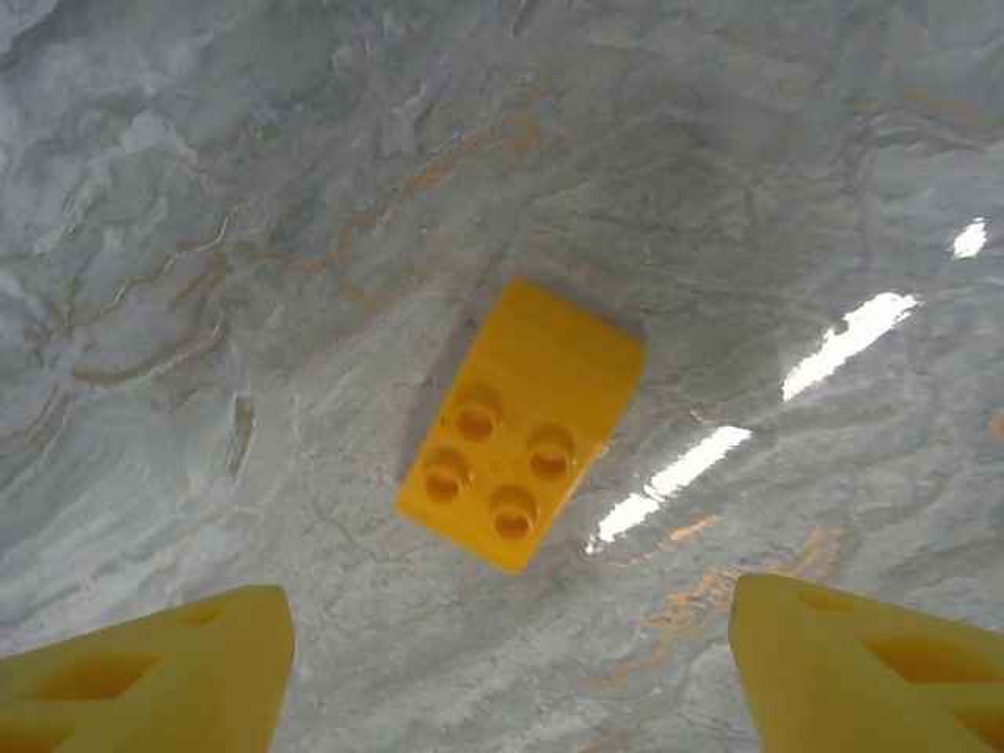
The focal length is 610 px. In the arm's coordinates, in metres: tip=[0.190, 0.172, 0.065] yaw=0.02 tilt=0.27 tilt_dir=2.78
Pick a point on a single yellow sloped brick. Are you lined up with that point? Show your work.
Single yellow sloped brick: pixel (521, 425)
Going straight down, the gripper lands at: (550, 499)
Offset right in the image ≈ -0.006 m
Offset up in the image ≈ 0.016 m
Image right, in the arm's axes = (cos(yaw), sin(yaw)) = (cos(0.02), sin(0.02)) = (1.000, 0.020)
Image up, in the arm's axes = (-sin(yaw), cos(yaw)) = (-0.020, 1.000)
Move = offset right · image right + offset up · image up = -0.006 · (1.000, 0.020) + 0.016 · (-0.020, 1.000) = (-0.006, 0.016) m
Goal = tip + move = (0.190, 0.172) + (-0.006, 0.016) = (0.184, 0.188) m
Length of the move = √((-0.006)² + 0.016²) = 0.017 m
Lined up (within 0.02 m)? 0.017 < 0.02, so yes
